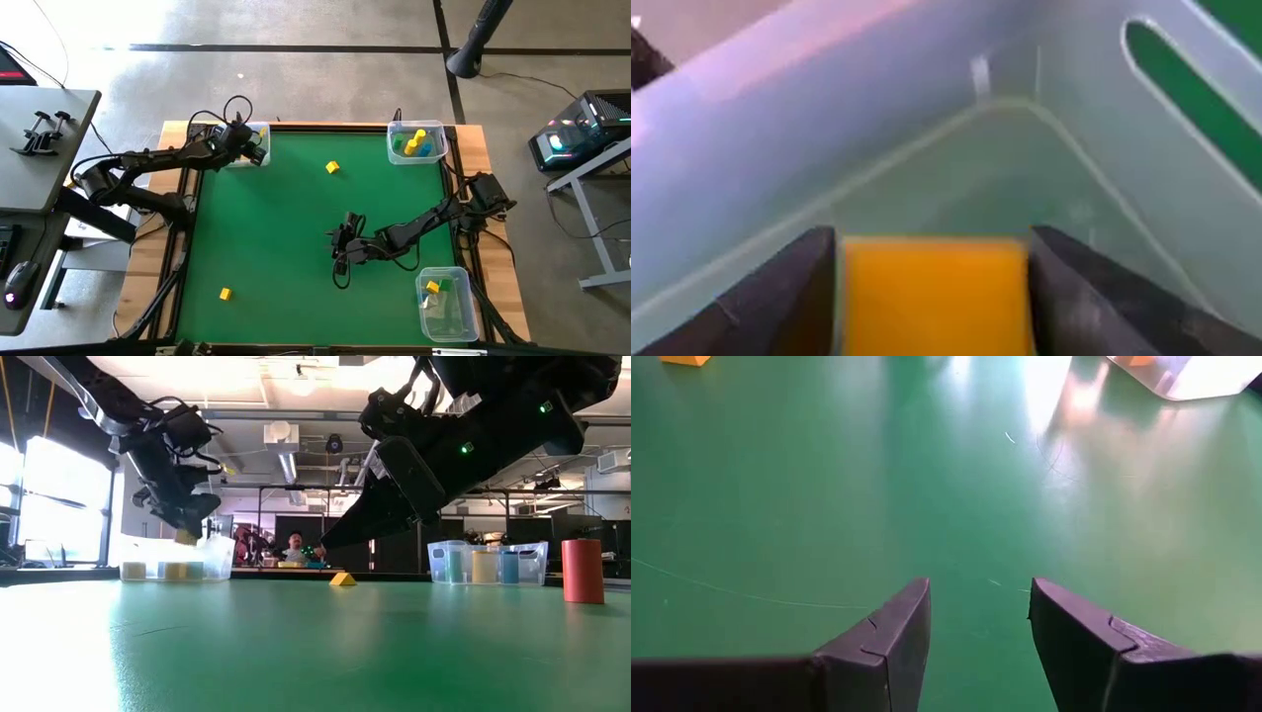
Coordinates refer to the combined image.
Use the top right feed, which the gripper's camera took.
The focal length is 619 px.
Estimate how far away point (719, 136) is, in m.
0.20
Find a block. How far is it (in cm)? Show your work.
Location: (930, 330)
Edges: (842, 343), (1032, 343)
Apparent span = 1032 - 842 = 190 px
Real span ~ 2.8 cm
Distance from the camera = focal length * real span / apparent span = 619 * 2.8 / 190 = 9.1 cm
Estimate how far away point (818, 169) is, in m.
0.22
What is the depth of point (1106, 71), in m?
0.21
